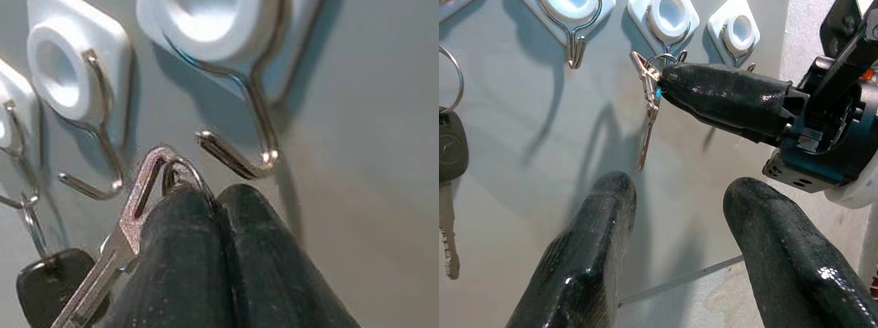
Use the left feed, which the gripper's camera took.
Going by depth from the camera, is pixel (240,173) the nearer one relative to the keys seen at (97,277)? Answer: yes
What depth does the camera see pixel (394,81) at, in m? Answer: 0.088 m
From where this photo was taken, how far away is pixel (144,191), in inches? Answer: 4.8 in
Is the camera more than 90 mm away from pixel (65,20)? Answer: yes
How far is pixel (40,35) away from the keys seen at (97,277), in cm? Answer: 7.1 cm
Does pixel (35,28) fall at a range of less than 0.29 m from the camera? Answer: yes
